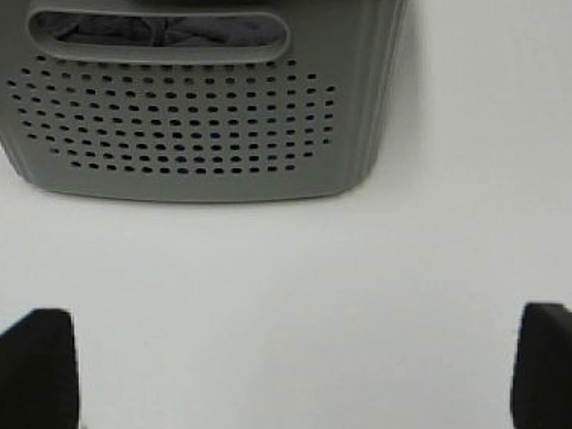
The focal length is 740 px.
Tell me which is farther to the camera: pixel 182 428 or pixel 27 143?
pixel 27 143

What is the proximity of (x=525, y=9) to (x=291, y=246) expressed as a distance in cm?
29.8

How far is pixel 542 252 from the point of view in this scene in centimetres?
44.1

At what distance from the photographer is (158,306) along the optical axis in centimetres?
41.7

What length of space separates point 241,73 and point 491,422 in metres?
0.21

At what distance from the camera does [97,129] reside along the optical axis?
401 mm

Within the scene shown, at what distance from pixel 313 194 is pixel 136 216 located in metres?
0.11

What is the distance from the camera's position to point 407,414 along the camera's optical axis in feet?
1.24

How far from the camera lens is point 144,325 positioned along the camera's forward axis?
40.9cm

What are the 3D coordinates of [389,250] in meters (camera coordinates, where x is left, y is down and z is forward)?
(-0.061, 0.021, 0.440)

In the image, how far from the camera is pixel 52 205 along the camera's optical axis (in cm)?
46.0

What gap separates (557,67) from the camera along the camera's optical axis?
54.3 centimetres

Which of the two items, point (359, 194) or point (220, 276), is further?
point (359, 194)

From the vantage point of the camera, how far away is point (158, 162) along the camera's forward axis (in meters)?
0.42

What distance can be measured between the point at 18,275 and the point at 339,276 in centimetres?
18.1

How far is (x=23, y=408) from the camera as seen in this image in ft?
0.33

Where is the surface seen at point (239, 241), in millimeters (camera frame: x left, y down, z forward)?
(27, 16, 443)

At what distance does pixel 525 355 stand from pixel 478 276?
321mm

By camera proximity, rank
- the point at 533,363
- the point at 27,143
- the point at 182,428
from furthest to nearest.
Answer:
the point at 27,143
the point at 182,428
the point at 533,363

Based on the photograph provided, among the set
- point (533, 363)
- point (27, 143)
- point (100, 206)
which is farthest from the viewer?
point (100, 206)

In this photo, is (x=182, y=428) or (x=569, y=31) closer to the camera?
(x=182, y=428)

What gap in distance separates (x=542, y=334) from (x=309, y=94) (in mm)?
284

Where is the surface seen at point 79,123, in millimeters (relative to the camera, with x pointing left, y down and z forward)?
(110, -49, 399)
